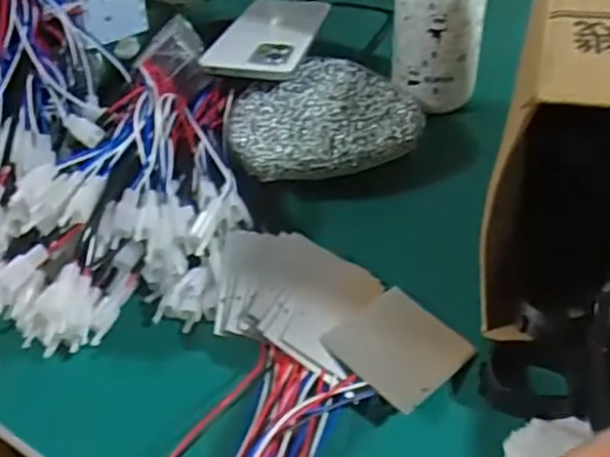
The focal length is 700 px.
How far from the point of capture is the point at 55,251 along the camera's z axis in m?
0.390

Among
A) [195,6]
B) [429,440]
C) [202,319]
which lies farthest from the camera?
[195,6]

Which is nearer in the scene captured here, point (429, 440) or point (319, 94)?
point (429, 440)

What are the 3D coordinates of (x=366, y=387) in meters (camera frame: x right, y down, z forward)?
(0.031, 0.081, 0.358)

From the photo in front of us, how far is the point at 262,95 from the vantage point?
48.9 cm

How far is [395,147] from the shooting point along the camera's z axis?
1.521 feet

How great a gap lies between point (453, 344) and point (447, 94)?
202mm

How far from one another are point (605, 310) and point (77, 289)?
0.260 metres

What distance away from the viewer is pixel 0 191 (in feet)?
1.264

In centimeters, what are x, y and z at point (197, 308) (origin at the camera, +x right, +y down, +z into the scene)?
(-6.2, 4.6, 39.9)

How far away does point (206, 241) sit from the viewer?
0.404 metres

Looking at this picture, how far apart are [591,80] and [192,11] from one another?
0.452 meters

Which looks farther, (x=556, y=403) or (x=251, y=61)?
(x=251, y=61)

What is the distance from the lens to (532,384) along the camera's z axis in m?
0.368

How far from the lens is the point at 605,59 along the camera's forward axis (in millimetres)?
293

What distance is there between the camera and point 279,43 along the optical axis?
502 millimetres

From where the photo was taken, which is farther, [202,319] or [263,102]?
[263,102]

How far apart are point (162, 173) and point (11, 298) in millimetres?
111

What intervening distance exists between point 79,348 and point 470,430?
0.214m

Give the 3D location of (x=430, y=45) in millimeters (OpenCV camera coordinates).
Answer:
(86, -126, 484)

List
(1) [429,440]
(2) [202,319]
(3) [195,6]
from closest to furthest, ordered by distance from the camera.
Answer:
1. (1) [429,440]
2. (2) [202,319]
3. (3) [195,6]

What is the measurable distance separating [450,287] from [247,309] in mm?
123

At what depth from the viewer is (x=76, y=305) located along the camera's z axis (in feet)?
1.189
